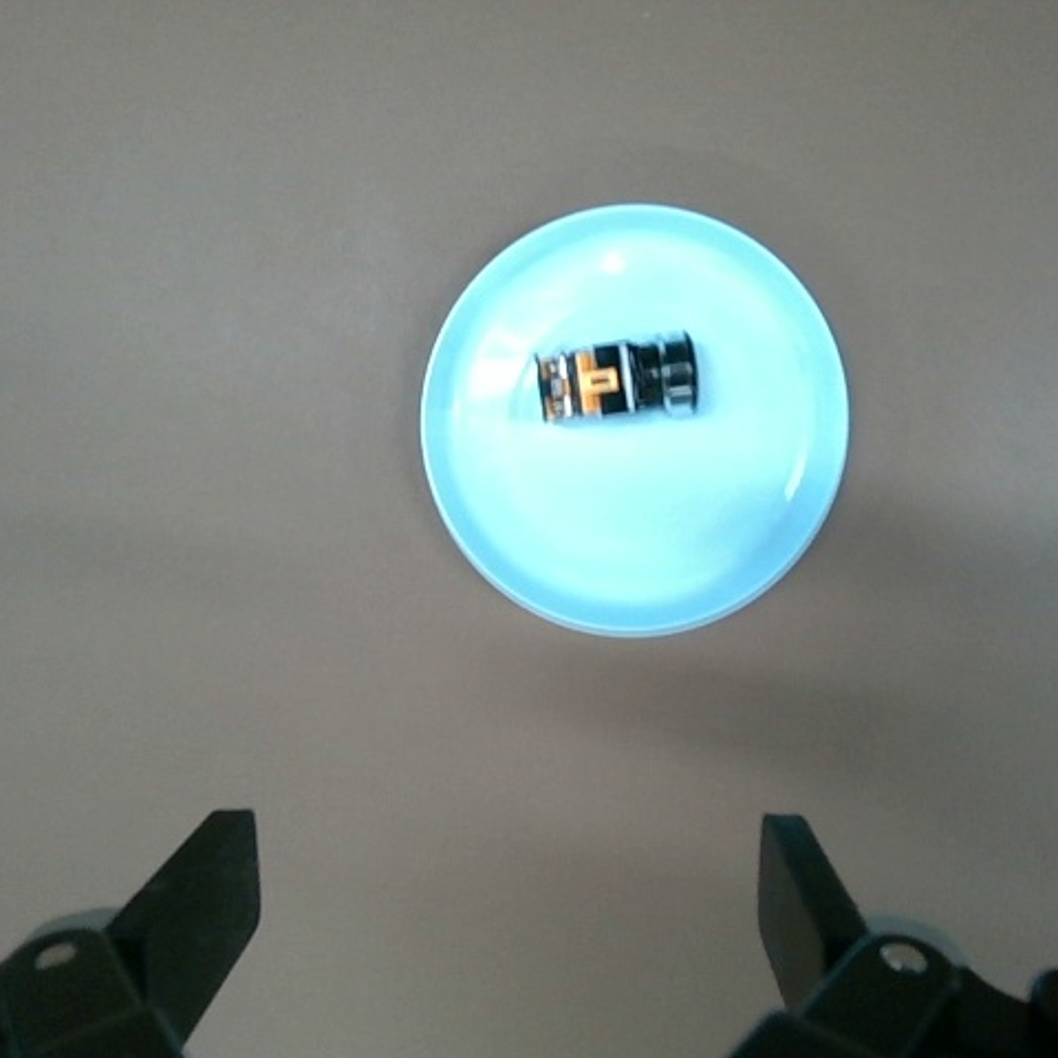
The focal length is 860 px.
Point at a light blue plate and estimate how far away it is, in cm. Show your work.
Pixel: (646, 523)
Opposite edges: (634, 206), (634, 635)
Apparent size = 635 - 206 = 429 px
Real size ≈ 18.8 cm
Depth = focal length × real size / apparent size = 860 × 18.8 / 429 = 37.7 cm
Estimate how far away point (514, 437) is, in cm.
38.7
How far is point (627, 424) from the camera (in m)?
0.38
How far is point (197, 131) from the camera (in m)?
0.38
